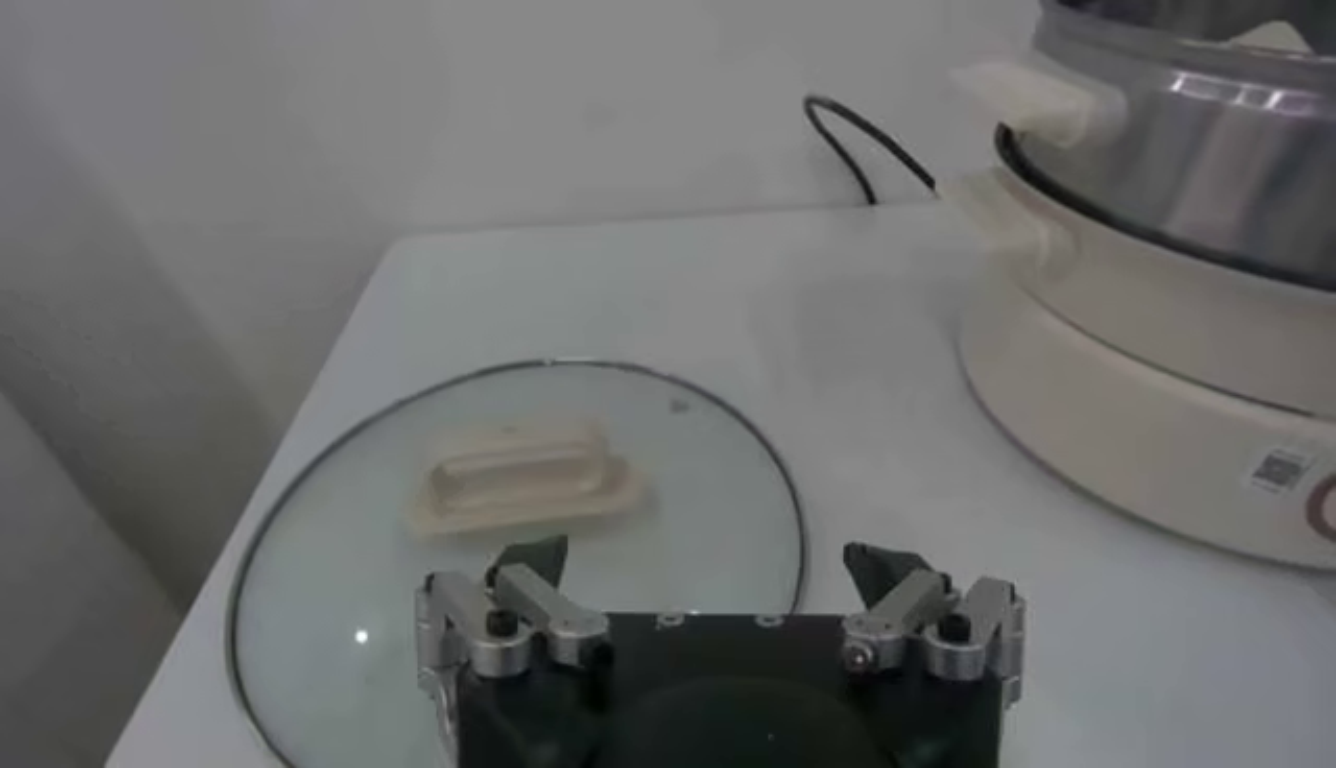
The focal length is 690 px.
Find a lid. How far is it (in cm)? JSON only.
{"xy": [702, 549], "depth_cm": 34.6}
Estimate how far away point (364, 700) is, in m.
0.286
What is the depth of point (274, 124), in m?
0.573
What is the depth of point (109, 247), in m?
0.621
